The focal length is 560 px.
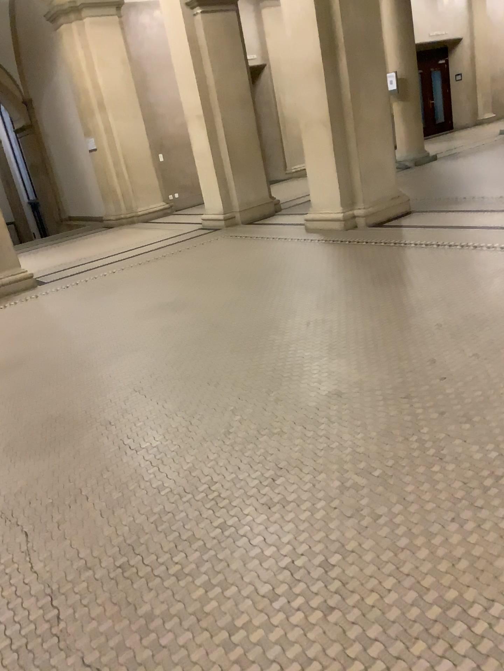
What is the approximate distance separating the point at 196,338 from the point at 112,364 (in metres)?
0.63

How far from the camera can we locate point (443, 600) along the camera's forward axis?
1587mm

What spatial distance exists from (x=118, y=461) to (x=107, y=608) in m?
0.92

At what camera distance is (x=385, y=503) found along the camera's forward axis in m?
2.02

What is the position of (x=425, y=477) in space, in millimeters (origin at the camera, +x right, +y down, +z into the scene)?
(664, 567, 2115)

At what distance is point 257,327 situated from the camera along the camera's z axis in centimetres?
409

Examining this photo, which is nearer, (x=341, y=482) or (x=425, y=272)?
(x=341, y=482)

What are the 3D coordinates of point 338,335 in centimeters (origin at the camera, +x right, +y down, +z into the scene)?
(58, 5, 365)

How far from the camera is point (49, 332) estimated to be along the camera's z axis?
16.2 ft

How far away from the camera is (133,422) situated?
3.04 m

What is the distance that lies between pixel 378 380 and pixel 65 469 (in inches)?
64.8

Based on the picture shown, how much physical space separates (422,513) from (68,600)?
4.10 ft

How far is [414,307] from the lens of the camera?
12.7 ft

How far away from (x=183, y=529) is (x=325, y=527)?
542 mm

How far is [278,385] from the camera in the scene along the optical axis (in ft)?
10.3

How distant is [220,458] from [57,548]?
0.76 m

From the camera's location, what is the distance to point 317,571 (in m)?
1.78

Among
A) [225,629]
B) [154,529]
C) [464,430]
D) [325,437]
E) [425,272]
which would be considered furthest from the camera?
[425,272]

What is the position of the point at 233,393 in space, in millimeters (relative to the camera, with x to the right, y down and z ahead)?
(-97, 367, 3135)

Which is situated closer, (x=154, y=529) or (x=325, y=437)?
(x=154, y=529)

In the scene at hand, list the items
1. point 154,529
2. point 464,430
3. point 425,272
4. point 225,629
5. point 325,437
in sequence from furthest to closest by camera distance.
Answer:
point 425,272 → point 325,437 → point 464,430 → point 154,529 → point 225,629

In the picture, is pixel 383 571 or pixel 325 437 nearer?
pixel 383 571

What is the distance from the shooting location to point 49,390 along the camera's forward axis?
12.2 ft
